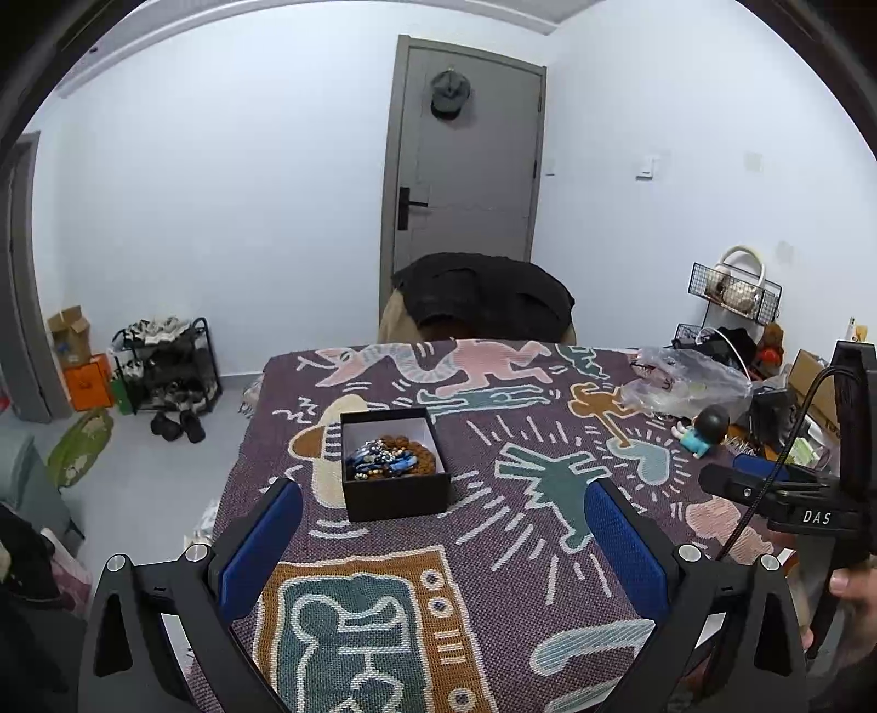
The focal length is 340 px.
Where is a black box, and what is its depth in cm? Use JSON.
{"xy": [382, 498], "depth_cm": 30.7}
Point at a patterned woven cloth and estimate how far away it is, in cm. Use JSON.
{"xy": [494, 603], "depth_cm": 24.8}
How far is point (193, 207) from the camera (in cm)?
125.2
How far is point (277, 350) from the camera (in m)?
1.795
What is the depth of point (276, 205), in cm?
141.5
